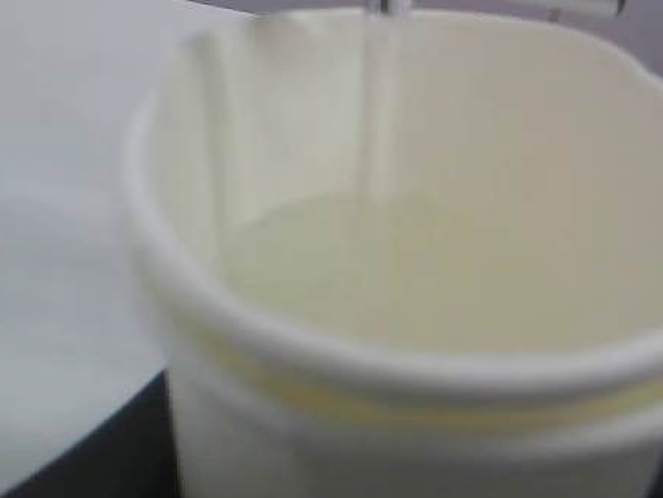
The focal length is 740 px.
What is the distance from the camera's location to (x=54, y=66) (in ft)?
1.270

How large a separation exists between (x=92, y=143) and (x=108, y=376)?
143 mm

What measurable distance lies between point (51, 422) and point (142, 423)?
0.444 ft

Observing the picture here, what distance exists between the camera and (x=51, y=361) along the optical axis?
220 millimetres

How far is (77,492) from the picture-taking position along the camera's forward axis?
69mm

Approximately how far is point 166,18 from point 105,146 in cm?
17.1

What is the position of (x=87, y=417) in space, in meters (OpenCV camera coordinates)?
(-0.063, 0.044, 0.204)

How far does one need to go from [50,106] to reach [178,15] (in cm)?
15.2

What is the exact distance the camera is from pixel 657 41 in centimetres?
173.3

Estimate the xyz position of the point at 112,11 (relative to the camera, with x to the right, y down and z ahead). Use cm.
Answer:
(-13.6, -14.8, 46.2)

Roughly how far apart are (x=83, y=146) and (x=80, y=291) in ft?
0.324

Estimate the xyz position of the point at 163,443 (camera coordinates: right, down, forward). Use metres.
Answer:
(-0.017, 0.019, 0.077)

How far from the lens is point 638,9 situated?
5.523 ft

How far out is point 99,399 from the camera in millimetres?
209

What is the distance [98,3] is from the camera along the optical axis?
47.1 centimetres

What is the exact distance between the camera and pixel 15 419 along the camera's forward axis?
0.662ft

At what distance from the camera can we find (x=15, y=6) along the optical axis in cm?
44.6
